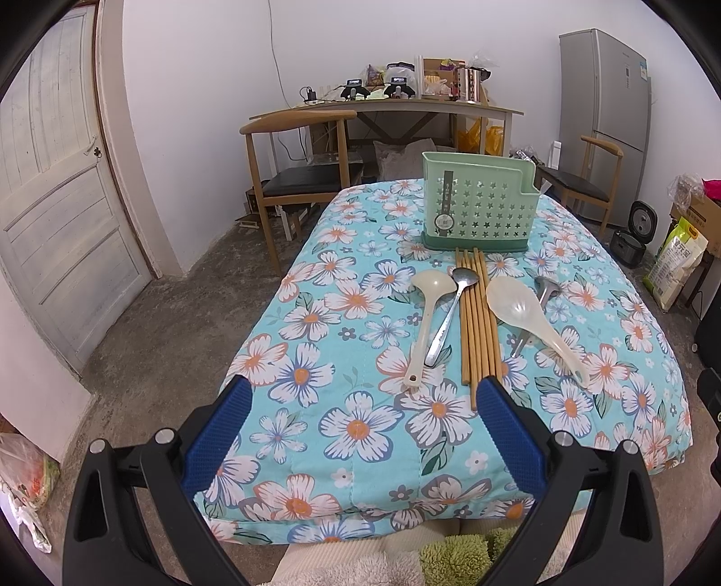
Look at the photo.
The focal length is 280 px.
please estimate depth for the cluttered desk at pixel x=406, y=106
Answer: Approximately 89.9cm.
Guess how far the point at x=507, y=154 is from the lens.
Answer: Approximately 94.6cm.
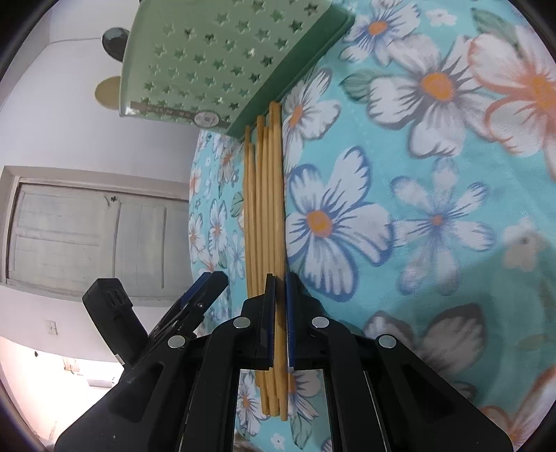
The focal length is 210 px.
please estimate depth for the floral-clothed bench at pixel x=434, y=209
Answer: Approximately 5.9cm.
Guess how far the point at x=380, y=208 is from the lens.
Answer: Approximately 7.7cm.
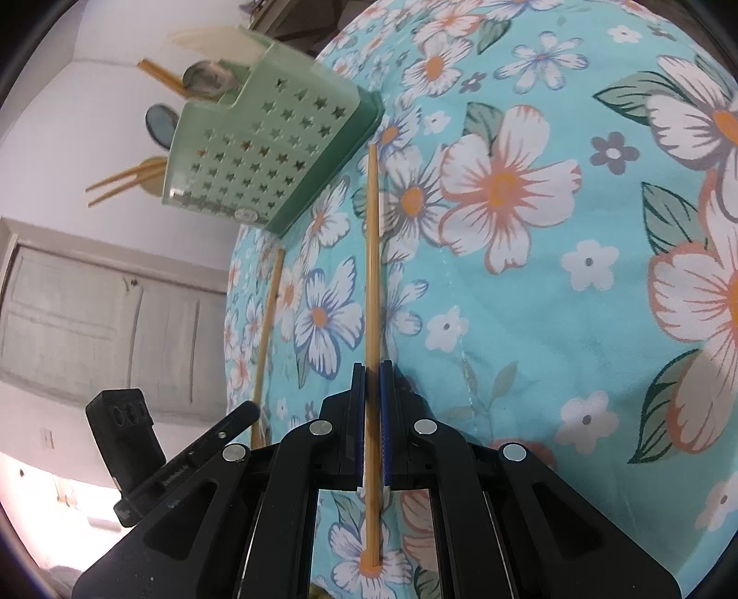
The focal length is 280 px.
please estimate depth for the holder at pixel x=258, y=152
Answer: Approximately 18.4cm.
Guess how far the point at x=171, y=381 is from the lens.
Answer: Approximately 124.7cm.
